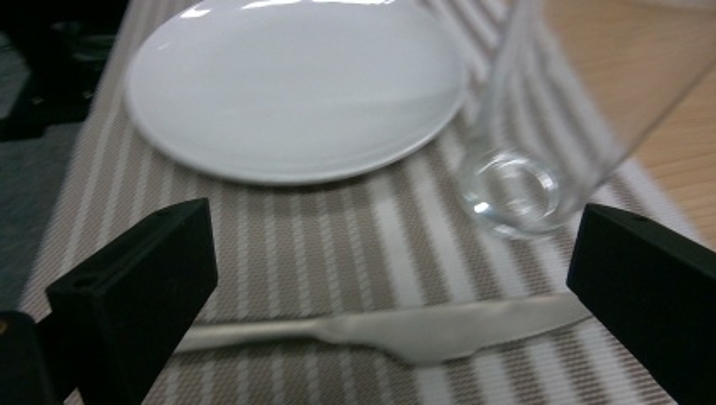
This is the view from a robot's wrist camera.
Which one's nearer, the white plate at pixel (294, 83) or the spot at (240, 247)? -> The spot at (240, 247).
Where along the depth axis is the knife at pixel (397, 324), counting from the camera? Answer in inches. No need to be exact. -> 6 in.
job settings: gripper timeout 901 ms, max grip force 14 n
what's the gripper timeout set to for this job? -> the gripper timeout is set to 901 ms.
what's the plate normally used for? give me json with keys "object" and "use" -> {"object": "plate", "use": "serving and holding food"}
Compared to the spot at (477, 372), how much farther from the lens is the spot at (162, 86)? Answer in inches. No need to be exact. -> 3 in.
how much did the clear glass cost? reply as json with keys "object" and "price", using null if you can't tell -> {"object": "clear glass", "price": null}
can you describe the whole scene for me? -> a place setting is laid out on a striped cloth or mat, with a white plate, a clear glass and a knife. two dark gripper fingers reach in from the left and right, and there's a light wood surface in the top right.
